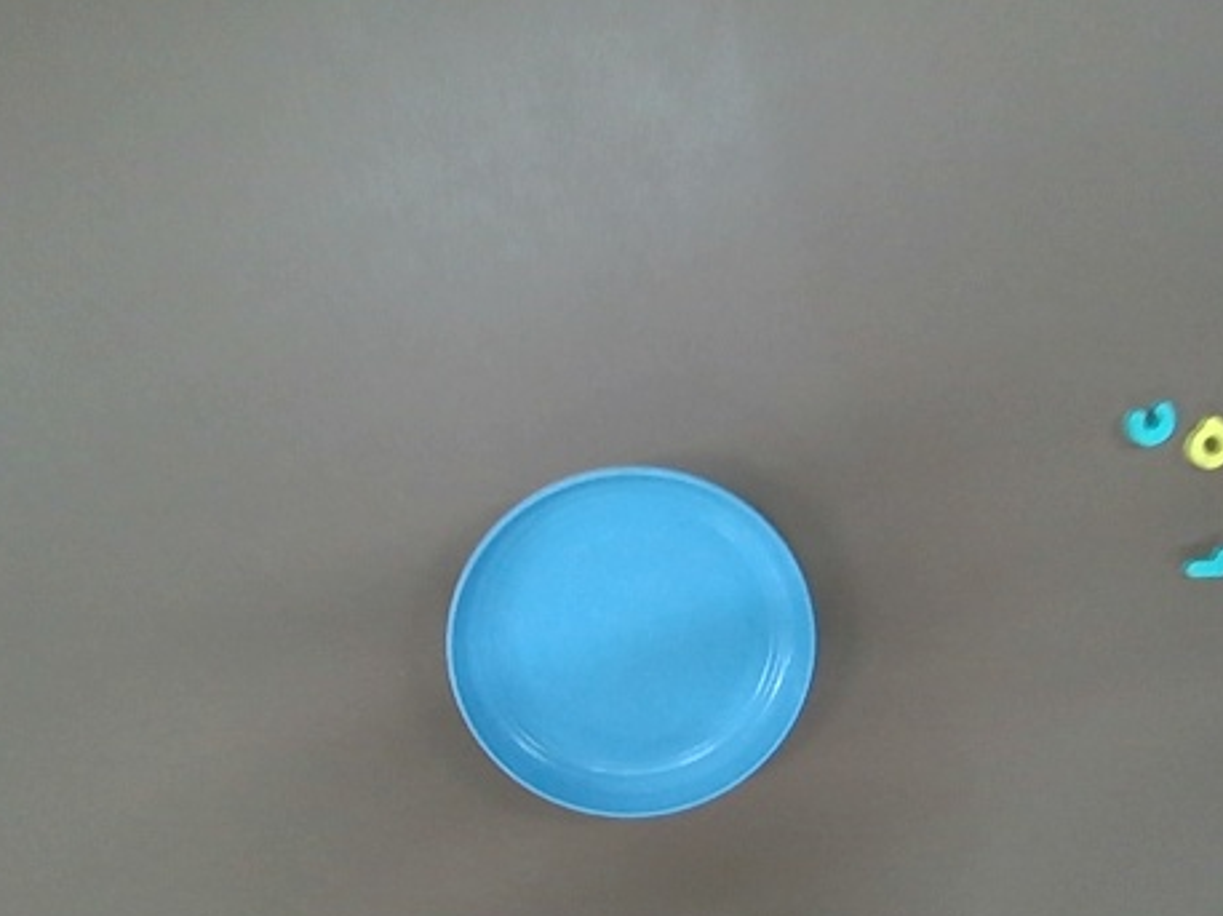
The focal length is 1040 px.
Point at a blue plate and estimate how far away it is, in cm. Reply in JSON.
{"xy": [634, 615], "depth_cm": 57.2}
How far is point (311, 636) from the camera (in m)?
0.57
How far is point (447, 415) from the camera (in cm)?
54.3
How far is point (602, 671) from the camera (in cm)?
58.0
